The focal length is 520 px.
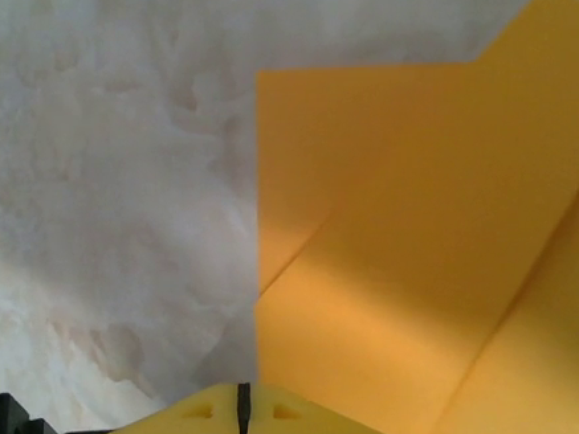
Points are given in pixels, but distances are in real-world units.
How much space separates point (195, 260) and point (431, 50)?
0.09 meters

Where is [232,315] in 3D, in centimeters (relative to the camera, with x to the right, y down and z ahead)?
(-1.7, 3.0, 15.7)

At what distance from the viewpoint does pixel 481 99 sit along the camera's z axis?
10.0 centimetres

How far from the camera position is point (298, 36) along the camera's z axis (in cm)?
12.6

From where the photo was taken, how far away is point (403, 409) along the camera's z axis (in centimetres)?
12.2

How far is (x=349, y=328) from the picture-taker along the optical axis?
0.13m

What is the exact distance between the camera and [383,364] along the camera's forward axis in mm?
124

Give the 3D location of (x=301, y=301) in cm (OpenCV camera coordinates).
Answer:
(0.3, 2.2, 13.9)

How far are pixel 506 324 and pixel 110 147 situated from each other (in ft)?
0.47

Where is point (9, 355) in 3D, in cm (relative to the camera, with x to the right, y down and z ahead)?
(-16.2, 8.0, 28.7)

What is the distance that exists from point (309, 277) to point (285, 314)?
0.01m

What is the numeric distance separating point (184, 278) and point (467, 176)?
98 mm

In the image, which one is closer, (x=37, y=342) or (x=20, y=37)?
(x=20, y=37)

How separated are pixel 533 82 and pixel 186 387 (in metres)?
0.14

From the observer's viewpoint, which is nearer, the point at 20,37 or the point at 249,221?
the point at 249,221

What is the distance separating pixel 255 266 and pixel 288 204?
2.3cm

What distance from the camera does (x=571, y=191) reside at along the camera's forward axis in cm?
9.2

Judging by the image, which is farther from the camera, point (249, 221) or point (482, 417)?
point (249, 221)

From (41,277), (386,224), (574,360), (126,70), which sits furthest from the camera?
(41,277)

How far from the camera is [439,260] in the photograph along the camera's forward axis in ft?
0.36

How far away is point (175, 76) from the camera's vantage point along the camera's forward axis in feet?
0.51

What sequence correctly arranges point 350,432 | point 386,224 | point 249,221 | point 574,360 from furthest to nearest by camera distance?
point 249,221, point 386,224, point 574,360, point 350,432

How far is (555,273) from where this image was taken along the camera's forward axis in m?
0.10
